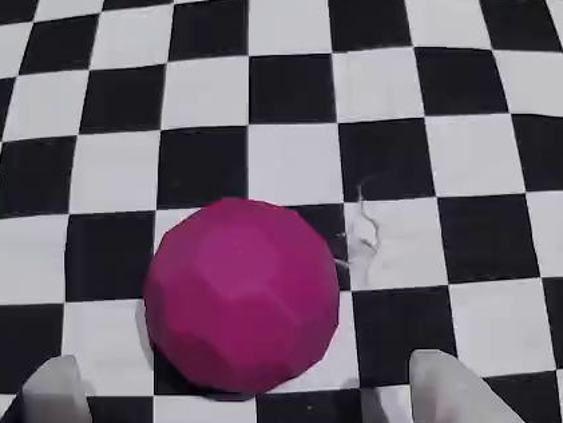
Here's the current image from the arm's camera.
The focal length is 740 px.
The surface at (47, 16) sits 18.5 centimeters from the camera.
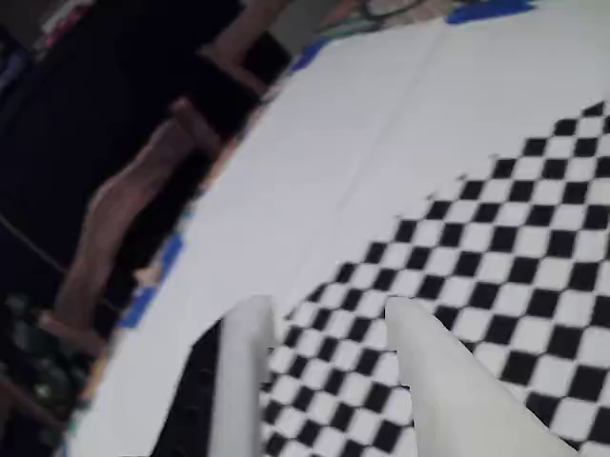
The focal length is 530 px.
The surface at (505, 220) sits 30.8 centimeters from the camera.
